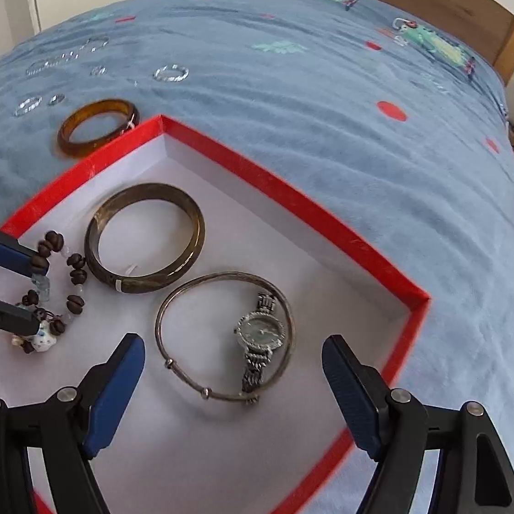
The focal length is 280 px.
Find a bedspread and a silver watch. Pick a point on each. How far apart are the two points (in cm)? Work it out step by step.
Bedspread: pixel (360, 104), depth ≈ 27.5 cm
Silver watch: pixel (261, 332), depth ≈ 13.6 cm
Difference in the image plane ≈ 26.2 cm
Depth difference = 27.5 - 13.6 = 13.9 cm
Distance = √(difference in the image plane² + depth difference²) = √(26.2² + 13.9²) = 29.7 cm
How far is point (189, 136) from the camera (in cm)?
17.0
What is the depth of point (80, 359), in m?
0.130
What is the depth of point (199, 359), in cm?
13.6
